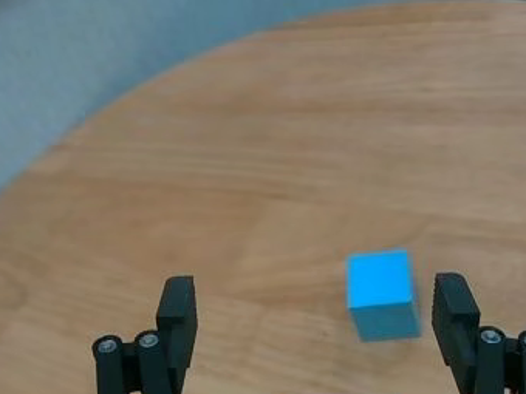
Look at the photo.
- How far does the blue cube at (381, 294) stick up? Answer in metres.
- about 0.031 meters
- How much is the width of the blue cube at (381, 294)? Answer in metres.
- about 0.032 meters
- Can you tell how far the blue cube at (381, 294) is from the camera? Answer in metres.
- about 0.283 meters
